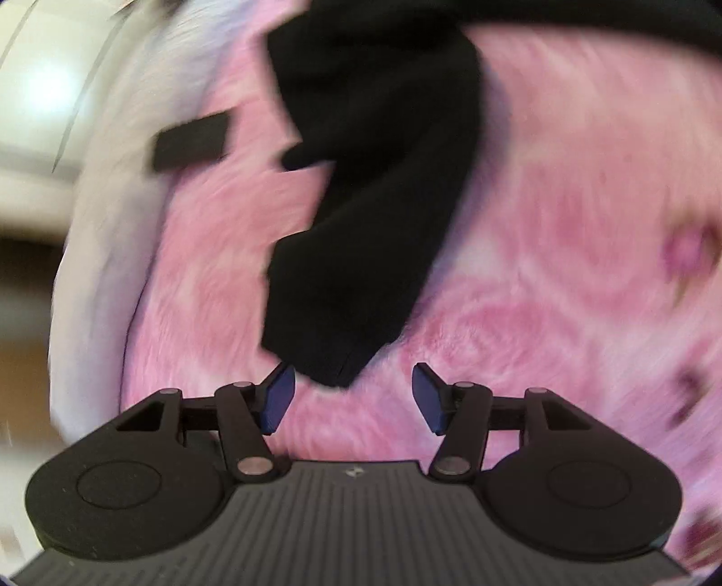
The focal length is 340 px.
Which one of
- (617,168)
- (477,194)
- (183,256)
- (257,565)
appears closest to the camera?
(257,565)

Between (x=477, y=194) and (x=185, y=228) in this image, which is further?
(x=185, y=228)

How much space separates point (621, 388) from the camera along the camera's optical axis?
14.5 centimetres

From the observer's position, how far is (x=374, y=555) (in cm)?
4.0

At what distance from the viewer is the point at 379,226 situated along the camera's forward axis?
199mm

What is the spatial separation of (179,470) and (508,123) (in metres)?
0.227

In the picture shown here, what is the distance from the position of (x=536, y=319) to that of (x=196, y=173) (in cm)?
42.9

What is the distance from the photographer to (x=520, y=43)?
0.541 ft

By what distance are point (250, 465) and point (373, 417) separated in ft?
0.622

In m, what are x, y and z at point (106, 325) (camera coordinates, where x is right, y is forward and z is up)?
(-0.394, 0.418, -0.044)

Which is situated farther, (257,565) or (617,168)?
(617,168)

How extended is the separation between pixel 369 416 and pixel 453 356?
0.272 feet

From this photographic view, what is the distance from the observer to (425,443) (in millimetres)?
219

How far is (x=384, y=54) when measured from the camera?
20.4cm

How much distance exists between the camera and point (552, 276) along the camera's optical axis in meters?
0.168

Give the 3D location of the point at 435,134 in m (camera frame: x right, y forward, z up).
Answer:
(0.048, 0.189, 0.102)

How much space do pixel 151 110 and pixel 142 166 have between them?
9.6cm

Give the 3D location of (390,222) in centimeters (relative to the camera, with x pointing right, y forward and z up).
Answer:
(1.9, 19.8, 4.5)

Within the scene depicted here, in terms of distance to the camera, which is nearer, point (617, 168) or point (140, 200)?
point (617, 168)

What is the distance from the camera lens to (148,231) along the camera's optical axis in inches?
16.94

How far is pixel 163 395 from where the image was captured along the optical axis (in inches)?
3.45

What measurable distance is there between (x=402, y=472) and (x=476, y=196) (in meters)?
0.175

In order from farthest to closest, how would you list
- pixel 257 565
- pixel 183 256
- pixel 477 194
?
pixel 183 256
pixel 477 194
pixel 257 565
